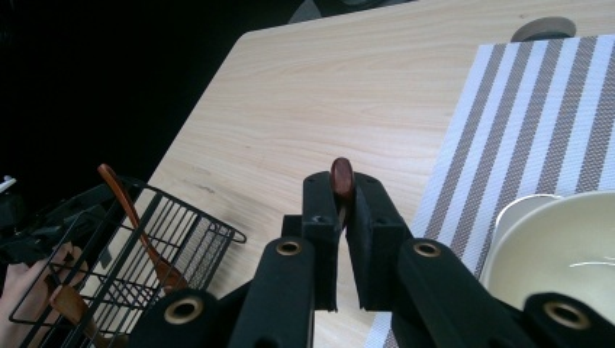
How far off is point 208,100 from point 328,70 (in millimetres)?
279

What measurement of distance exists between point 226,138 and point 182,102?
0.786 m

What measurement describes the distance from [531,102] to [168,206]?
502 millimetres

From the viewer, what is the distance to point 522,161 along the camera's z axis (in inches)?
10.13

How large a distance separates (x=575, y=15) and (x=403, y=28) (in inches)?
6.94

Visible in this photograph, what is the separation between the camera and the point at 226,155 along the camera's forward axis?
1.622 ft

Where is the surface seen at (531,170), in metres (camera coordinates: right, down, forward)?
(0.180, -0.003, 0.251)

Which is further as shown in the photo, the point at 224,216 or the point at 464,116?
the point at 224,216

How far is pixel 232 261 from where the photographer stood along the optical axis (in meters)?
0.382

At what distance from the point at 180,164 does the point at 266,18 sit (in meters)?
1.185

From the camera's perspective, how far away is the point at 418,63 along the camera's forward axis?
370 mm

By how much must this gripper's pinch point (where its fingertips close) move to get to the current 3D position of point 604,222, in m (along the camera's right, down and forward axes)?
(0.155, 0.020, 0.061)

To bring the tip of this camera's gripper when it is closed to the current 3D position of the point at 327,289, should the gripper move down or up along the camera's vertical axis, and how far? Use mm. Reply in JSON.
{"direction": "down", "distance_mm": 22}

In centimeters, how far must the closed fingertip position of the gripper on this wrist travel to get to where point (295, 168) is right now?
28.7

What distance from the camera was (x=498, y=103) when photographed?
293 millimetres

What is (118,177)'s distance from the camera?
0.326 m

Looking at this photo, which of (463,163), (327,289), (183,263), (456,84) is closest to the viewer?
(327,289)

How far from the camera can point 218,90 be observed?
24.30 inches

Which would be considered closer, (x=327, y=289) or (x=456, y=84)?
(x=327, y=289)

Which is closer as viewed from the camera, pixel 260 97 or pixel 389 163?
pixel 389 163

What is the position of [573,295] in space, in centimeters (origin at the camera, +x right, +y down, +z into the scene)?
(16.6, 7.6, 19.5)

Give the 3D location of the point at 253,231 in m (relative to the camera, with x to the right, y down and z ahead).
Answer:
(-0.066, 0.070, 0.386)

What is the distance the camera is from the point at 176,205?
19.98 inches

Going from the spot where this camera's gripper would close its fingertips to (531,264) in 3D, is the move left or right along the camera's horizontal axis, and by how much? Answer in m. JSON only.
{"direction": "right", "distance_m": 0.128}

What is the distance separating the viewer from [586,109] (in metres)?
0.251

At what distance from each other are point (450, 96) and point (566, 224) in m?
0.182

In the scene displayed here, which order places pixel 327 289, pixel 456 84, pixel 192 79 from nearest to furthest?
pixel 327 289
pixel 456 84
pixel 192 79
